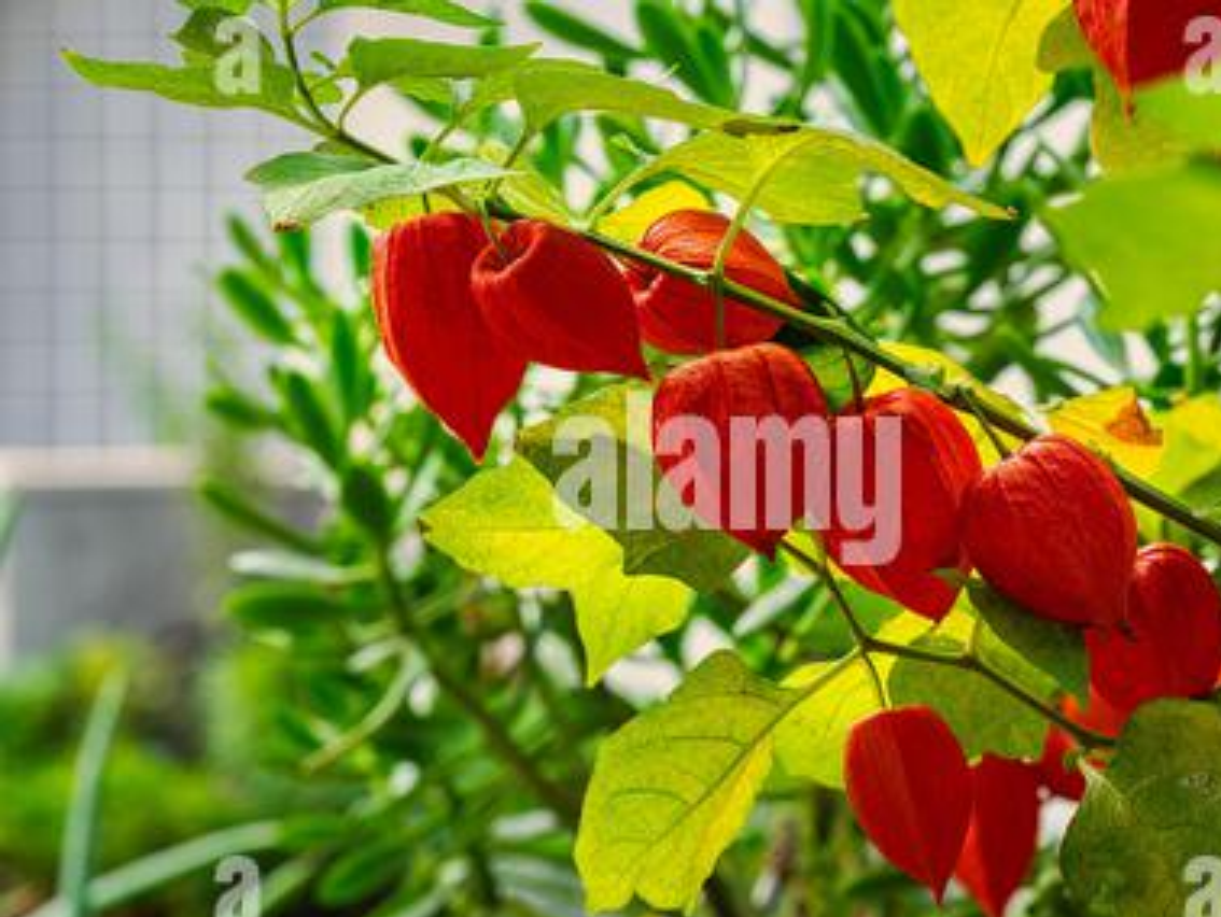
the orange-red fruit husk near (444,324) depth value (centimetres): 65
depth to the sunlit leaf near (553,556) (centimetres): 72
the orange-red fruit husk near (444,324) longest visible dimension (centimetres): 5
